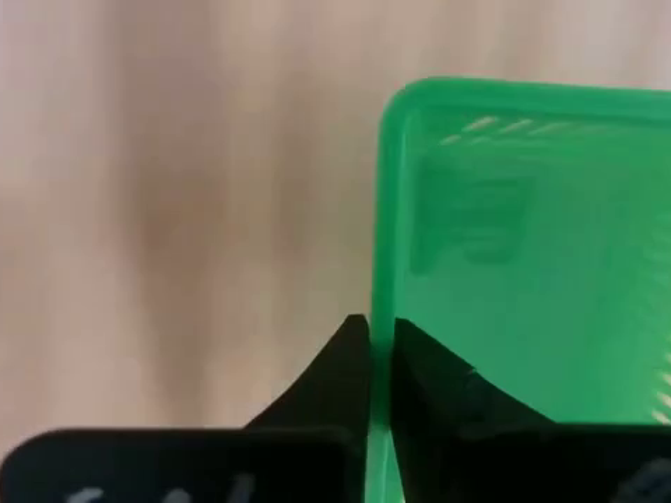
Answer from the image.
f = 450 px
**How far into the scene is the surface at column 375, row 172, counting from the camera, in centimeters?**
It's 13.7 cm away.

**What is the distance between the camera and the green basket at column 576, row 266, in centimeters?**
Estimated at 14.7 cm.

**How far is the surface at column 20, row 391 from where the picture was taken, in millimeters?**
The camera is 142 mm from the surface at column 20, row 391.

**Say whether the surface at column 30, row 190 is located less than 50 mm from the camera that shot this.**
no

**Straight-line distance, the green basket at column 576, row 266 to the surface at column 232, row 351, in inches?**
About 4.6 in apart.

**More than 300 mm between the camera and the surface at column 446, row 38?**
no

